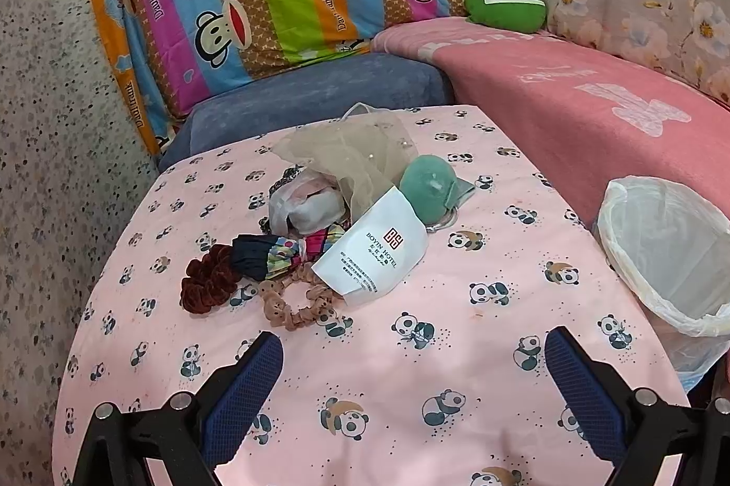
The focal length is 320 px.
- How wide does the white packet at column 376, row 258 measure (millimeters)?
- Best guess: 66 mm.
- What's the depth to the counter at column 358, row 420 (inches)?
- It's 8.0 in away.
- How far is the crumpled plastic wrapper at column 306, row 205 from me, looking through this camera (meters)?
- That's 0.298 m.
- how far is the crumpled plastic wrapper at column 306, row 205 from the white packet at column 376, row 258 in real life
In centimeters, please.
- approx 8.9 cm
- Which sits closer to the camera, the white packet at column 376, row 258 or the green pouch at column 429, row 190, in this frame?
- Closer: the white packet
